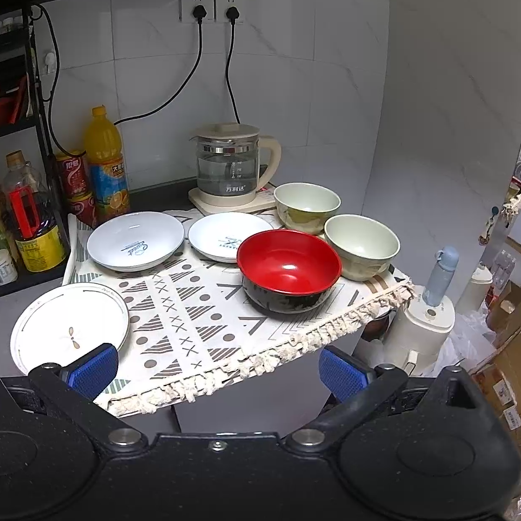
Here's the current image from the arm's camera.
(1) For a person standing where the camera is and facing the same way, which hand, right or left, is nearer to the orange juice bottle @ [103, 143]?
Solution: left
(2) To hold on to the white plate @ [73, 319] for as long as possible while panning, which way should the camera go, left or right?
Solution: left
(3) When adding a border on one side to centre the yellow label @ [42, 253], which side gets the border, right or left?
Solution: left
